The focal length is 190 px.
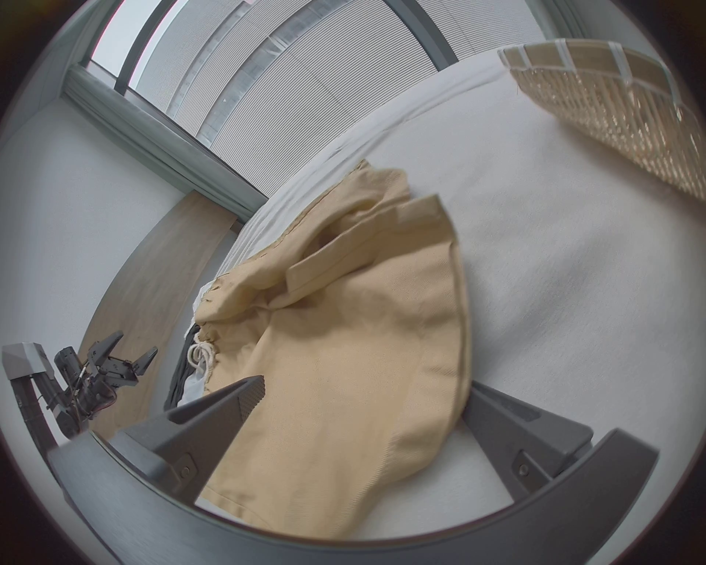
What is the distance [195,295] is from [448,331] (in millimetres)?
1165

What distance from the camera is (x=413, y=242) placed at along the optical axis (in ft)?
0.351

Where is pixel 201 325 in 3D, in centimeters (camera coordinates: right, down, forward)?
(-28.3, 8.0, 29.5)

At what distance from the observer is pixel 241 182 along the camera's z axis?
104.8cm

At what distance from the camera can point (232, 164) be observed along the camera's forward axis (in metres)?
1.026

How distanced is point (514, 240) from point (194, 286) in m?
1.220

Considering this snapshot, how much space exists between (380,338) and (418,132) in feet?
1.003

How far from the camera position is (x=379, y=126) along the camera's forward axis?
40.2 cm

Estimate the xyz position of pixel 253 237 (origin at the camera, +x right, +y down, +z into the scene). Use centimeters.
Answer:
(-35.5, -16.4, 63.2)

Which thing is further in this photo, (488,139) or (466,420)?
(488,139)

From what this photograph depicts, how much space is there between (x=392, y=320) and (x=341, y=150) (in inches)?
22.60

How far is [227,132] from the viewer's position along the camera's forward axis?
2.828 feet

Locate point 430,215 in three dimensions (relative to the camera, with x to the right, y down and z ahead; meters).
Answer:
(0.043, -0.037, 0.096)

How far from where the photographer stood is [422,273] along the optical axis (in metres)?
0.095

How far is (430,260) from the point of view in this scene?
9.3cm

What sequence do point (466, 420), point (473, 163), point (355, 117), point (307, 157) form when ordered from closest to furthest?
point (466, 420)
point (473, 163)
point (355, 117)
point (307, 157)

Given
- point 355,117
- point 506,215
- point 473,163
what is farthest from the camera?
point 355,117

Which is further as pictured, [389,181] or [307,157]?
[307,157]

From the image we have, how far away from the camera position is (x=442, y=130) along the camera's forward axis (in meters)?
0.198

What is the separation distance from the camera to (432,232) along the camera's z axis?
100mm

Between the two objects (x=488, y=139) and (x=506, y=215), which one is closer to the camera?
(x=506, y=215)

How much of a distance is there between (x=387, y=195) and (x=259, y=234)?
567mm

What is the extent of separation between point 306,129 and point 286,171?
29.9 centimetres
